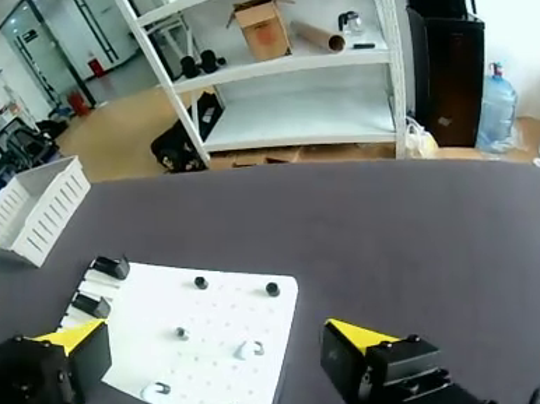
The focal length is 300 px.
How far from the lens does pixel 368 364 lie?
0.074 meters

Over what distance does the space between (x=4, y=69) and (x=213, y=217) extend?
15.636 ft

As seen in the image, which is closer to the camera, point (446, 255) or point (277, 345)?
point (277, 345)

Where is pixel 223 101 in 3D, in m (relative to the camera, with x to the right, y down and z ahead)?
(-0.315, -0.721, 2.005)

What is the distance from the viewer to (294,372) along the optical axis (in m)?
0.227

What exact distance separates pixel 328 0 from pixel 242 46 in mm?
583

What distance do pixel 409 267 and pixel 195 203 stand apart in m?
0.296

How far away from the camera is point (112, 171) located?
2.198m

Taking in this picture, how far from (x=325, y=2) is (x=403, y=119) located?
2.473 ft

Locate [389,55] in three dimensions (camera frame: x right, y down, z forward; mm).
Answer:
(529, -626, 1082)

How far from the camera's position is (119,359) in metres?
0.258

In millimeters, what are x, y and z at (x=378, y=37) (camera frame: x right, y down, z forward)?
(559, -810, 1227)

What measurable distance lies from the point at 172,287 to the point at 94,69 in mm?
4424

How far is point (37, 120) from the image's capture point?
3.407 metres

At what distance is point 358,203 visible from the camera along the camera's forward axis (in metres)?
0.344

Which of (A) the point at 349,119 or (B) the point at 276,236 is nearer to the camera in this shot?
(B) the point at 276,236

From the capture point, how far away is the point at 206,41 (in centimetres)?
160.6

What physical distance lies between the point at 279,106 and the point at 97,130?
8.175ft

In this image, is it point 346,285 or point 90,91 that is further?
point 90,91

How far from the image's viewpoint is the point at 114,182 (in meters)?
0.530

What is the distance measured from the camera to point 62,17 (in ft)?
8.982

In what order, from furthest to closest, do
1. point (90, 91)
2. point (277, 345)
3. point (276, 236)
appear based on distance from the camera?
1. point (90, 91)
2. point (276, 236)
3. point (277, 345)

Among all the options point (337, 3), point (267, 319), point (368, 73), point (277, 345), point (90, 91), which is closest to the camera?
point (277, 345)
